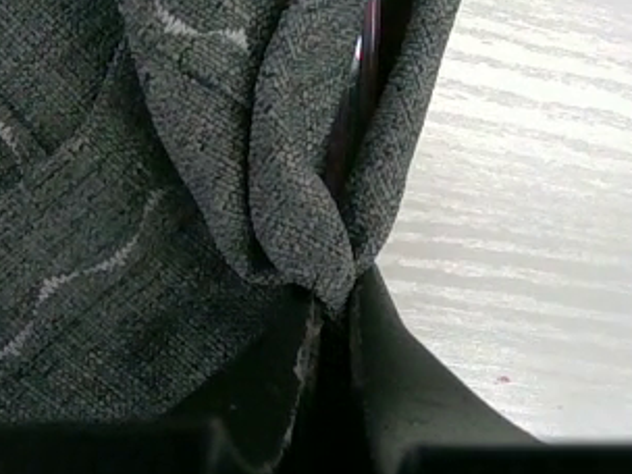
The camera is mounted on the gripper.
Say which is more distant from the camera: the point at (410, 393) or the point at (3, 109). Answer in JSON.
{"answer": "point at (3, 109)"}
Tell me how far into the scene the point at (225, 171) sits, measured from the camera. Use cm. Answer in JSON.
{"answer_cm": 13}
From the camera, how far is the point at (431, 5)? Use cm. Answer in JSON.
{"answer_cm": 14}
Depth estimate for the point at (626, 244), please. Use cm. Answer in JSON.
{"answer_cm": 17}
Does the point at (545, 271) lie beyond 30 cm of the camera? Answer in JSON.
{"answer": false}
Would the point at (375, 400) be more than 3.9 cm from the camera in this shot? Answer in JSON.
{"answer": true}
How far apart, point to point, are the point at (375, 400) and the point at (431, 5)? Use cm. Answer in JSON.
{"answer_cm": 8}
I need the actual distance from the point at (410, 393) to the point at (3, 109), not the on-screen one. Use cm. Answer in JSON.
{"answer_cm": 9}
